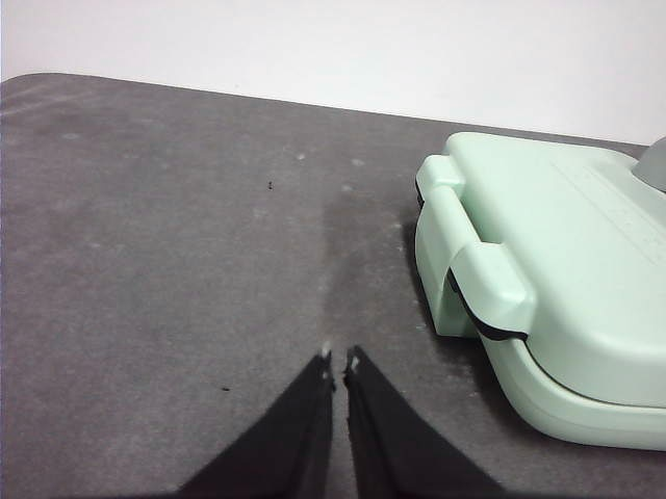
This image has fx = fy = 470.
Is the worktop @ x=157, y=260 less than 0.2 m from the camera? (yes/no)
No
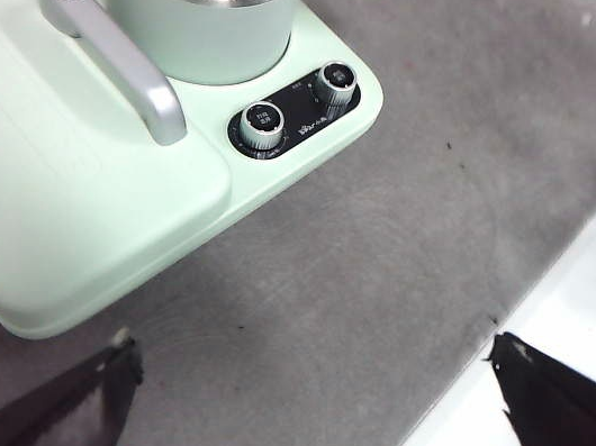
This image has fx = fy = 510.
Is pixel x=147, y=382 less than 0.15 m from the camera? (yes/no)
No
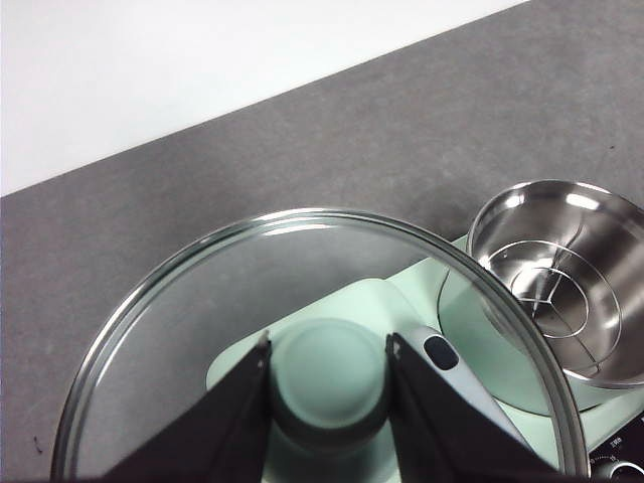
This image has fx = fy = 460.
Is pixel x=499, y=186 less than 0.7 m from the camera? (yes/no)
Yes
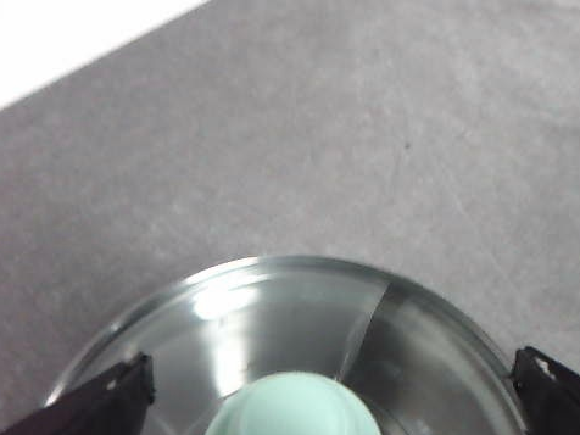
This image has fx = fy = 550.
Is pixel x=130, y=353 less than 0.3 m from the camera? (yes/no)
Yes
